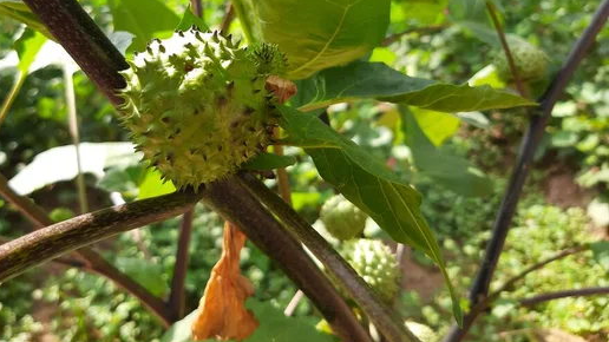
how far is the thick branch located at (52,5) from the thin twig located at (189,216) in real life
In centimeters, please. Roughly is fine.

Best guess: 13 cm.

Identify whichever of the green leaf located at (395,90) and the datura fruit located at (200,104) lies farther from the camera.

The green leaf is further.

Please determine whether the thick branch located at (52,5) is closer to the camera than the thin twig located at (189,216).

yep

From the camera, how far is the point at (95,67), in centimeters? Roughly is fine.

It's roughly 21 cm from the lens.

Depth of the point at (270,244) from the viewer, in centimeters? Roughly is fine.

21 cm from the camera.

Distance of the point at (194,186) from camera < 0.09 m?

nope

